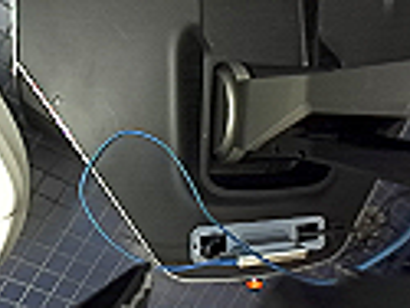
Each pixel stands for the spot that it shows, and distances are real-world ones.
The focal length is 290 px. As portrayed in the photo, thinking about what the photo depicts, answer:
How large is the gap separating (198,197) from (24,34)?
0.294 metres

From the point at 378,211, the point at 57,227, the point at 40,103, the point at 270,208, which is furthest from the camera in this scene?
the point at 378,211

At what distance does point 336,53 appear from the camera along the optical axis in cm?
48.3

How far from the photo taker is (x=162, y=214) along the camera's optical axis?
40.5 centimetres

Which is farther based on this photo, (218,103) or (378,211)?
(378,211)

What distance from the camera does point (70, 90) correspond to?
1.173 ft

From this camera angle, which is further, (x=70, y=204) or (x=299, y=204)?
(x=70, y=204)

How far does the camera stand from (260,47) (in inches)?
18.67

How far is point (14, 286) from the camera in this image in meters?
0.653

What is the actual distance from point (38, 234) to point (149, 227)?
0.411m

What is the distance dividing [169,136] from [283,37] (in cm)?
25.5

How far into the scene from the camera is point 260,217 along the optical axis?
1.526 feet

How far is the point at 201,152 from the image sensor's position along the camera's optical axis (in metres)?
0.379

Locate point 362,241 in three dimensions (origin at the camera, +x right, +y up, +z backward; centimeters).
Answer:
(51.1, -28.4, -98.0)

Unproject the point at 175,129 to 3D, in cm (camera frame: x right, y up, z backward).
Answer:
(-4.1, 3.3, -40.1)

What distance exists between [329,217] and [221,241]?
0.198 m

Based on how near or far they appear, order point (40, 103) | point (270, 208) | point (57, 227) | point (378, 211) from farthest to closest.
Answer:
point (378, 211)
point (57, 227)
point (270, 208)
point (40, 103)

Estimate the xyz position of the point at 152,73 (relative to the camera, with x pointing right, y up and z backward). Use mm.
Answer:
(-70, 107, -392)

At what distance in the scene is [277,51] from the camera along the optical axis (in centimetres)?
48.5

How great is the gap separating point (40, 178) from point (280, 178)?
51.6cm

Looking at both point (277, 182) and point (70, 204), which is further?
point (70, 204)

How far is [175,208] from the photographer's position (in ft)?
1.349

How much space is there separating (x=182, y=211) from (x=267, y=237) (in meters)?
0.153
